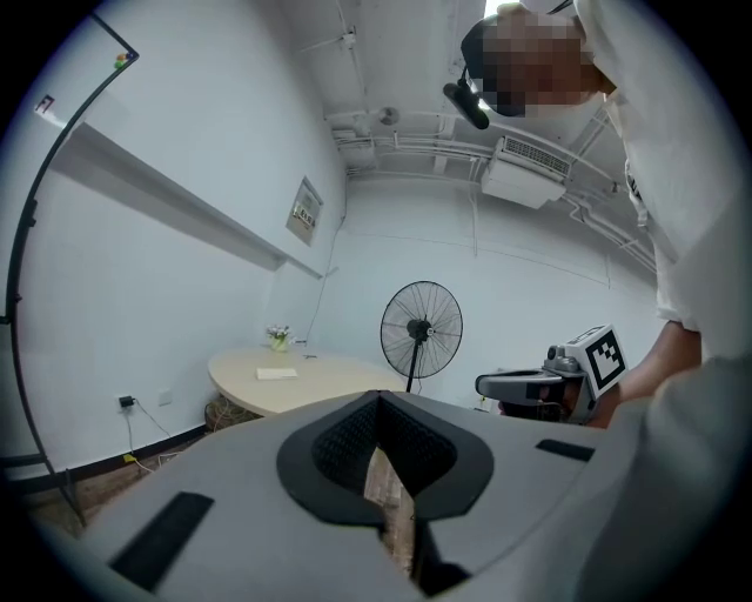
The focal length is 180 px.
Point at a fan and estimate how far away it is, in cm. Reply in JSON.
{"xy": [421, 322], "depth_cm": 141.8}
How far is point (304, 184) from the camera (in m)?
1.456
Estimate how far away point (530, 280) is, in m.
1.864
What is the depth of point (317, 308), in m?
2.119
